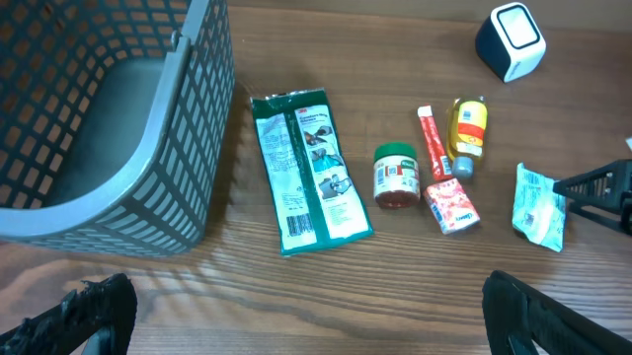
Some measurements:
Please report the distance between the fingertips and the teal packet at x=319, y=206.
Something like 15.4 inches.
Which way is the barcode at x=299, y=222 from the fingertips, left or right, and how far?
Should be 1.0 inches to the left.
From the fingertips, how far forward (along the gripper axis) is the barcode at x=299, y=222?
12.9 inches.
